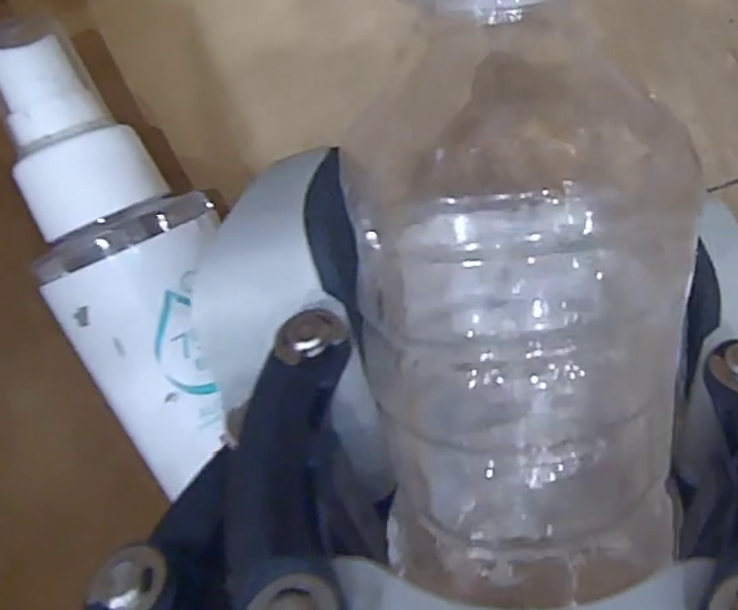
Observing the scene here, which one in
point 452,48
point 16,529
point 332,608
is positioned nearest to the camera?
point 332,608

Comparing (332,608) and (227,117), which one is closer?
(332,608)

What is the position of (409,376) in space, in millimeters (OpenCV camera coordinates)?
(6, 10, 96)

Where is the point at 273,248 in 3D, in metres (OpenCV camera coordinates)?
(-0.014, -0.009, 0.102)

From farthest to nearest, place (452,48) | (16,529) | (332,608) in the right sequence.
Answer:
(16,529), (452,48), (332,608)

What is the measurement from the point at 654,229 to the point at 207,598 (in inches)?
2.87

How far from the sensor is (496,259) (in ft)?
0.282

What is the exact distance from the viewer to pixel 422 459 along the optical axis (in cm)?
9.7

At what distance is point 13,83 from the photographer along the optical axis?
5.85 inches

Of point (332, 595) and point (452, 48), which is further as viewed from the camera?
point (452, 48)

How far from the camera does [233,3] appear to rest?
0.484ft

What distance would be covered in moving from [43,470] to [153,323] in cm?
3.7

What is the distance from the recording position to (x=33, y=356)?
0.158m

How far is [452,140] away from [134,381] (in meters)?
0.100

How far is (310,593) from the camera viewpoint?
6.9cm

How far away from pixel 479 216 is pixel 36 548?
0.392ft

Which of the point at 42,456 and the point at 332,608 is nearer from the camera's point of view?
the point at 332,608

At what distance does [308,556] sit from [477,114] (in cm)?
6.0

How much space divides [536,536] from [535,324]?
0.031 metres

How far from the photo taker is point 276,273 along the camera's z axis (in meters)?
0.100

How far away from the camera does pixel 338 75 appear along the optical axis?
0.475 ft

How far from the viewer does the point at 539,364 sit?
0.088 meters

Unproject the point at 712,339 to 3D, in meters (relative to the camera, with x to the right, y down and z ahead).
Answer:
(0.050, 0.006, 0.085)
